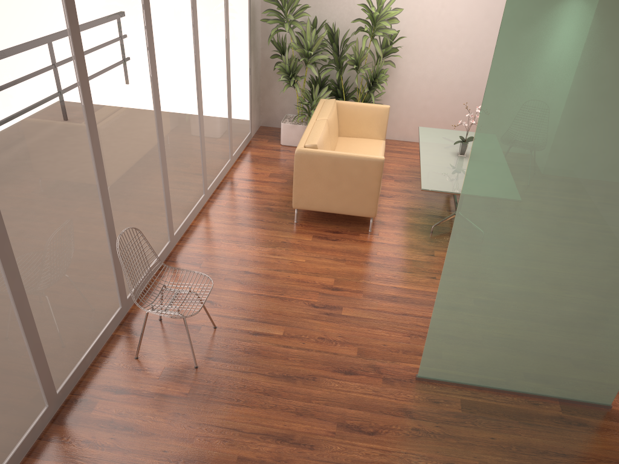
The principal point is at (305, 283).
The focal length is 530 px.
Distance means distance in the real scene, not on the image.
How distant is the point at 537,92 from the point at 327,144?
3.17m

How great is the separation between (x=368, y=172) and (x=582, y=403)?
8.97 ft

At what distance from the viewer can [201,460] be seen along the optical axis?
3.15 m

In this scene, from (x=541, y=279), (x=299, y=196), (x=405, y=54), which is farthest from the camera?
(x=405, y=54)

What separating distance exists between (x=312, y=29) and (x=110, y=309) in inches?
189

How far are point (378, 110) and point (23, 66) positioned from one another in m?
4.57

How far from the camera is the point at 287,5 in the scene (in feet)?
21.1

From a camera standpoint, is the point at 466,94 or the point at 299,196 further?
the point at 466,94

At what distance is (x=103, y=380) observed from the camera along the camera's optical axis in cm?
362

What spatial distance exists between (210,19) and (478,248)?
370cm

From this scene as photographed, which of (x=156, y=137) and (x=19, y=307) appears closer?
(x=19, y=307)

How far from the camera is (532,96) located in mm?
2624

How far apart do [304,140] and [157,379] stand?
2870 mm

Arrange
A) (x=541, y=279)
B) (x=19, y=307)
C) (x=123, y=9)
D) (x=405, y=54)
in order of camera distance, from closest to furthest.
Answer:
(x=19, y=307) → (x=541, y=279) → (x=123, y=9) → (x=405, y=54)

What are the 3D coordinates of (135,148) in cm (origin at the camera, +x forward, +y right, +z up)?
(398, -127, 101)

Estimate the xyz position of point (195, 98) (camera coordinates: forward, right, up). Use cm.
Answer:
(510, -105, 177)

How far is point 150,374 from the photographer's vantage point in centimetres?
370

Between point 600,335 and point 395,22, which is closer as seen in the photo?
point 600,335

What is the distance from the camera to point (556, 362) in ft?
11.5

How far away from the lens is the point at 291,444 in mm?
3272

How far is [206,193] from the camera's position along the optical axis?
5.80 meters

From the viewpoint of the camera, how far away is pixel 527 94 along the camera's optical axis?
2622 mm

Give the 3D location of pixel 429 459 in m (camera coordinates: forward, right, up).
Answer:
(3.23, 0.75, -1.06)
